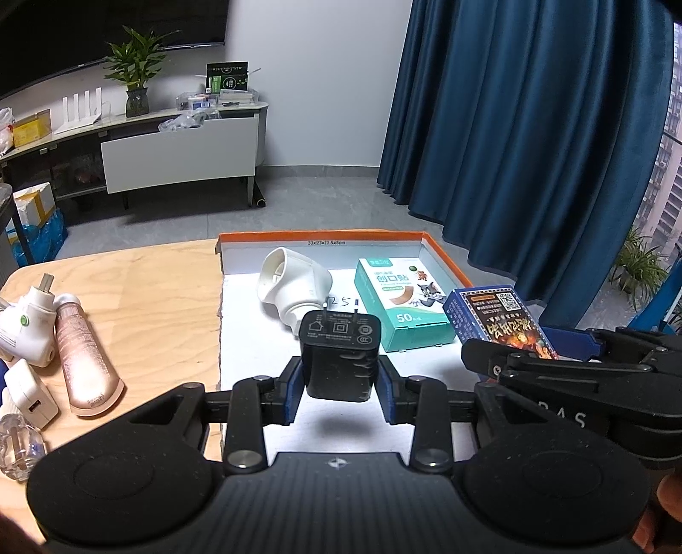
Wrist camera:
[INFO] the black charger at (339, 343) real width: 3.2cm
